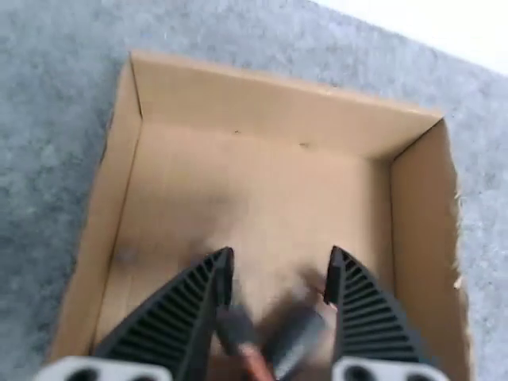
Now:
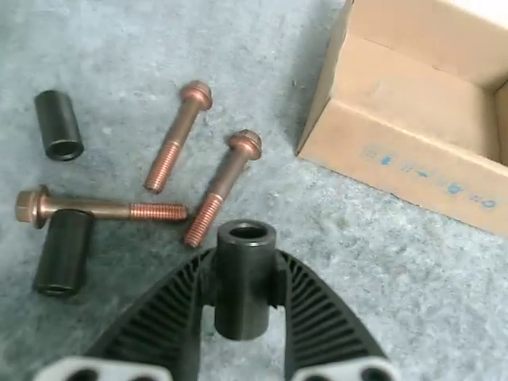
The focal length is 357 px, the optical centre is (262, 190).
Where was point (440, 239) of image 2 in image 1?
out of view
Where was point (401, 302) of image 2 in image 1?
out of view
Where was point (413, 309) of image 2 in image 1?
out of view
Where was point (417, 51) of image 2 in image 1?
[271, 134]
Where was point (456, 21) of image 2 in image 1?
[308, 104]
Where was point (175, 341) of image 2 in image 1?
on the gripper
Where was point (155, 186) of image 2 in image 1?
out of view
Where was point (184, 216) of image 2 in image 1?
out of view
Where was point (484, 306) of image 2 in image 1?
out of view
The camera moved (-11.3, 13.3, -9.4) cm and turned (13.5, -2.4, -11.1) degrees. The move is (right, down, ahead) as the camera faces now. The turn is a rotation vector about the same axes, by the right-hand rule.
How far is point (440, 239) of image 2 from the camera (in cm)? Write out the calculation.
Match in image 1: out of view, so can't triangulate
Depth by eye ≈ 21.8 cm
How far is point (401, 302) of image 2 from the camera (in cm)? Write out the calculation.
Match in image 1: out of view, so can't triangulate
Depth by eye ≈ 19.0 cm
